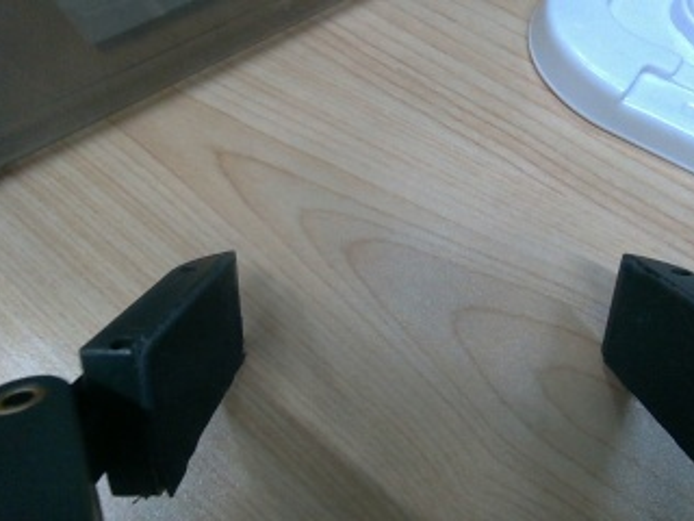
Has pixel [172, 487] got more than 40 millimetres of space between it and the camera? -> Yes
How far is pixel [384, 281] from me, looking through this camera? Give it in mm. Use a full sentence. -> Along the camera's viewing axis, pixel [384, 281] is 109 millimetres out.
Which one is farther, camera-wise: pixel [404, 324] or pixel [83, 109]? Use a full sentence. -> In terms of distance to the camera, between pixel [404, 324] and pixel [83, 109] the larger belongs to pixel [83, 109].
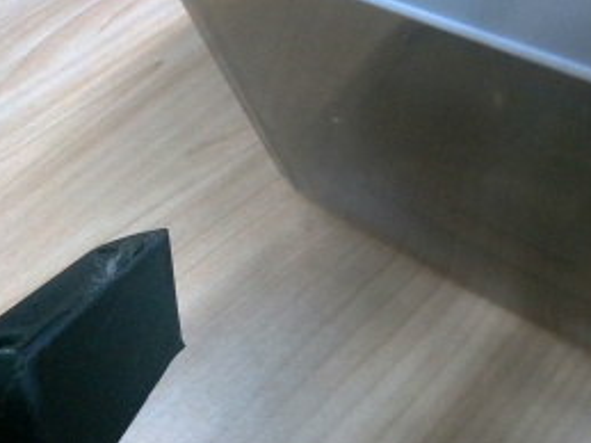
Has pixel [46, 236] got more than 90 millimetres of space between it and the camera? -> Yes
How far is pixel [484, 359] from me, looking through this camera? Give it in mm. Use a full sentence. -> Along the camera's viewing axis, pixel [484, 359] is 150 millimetres out.
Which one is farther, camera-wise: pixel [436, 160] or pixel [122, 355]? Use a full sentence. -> In terms of distance to the camera, between pixel [436, 160] and pixel [122, 355] the larger belongs to pixel [436, 160].
